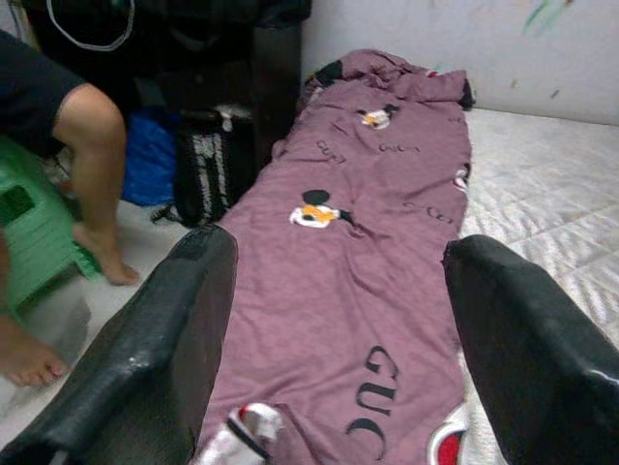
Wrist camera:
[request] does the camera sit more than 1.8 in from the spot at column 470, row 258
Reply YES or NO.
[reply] YES
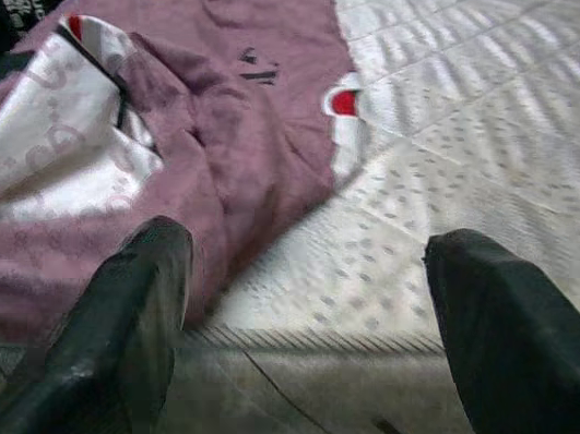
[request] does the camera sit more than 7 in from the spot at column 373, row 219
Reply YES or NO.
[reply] YES
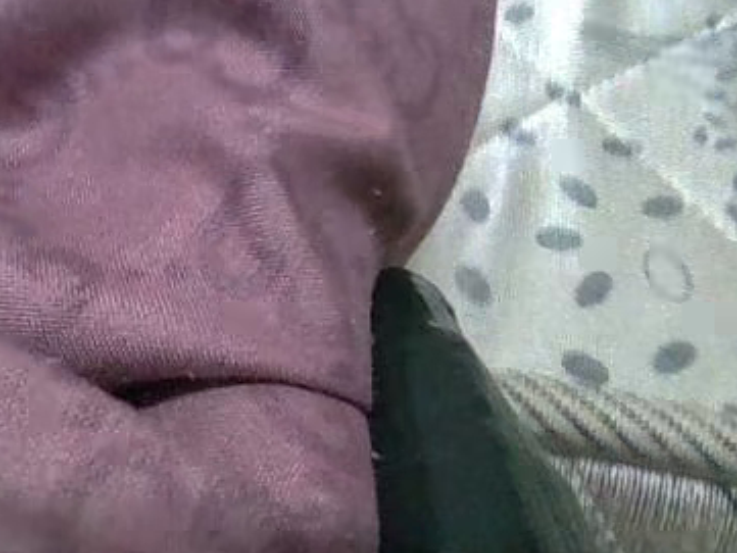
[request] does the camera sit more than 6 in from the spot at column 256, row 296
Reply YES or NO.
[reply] NO
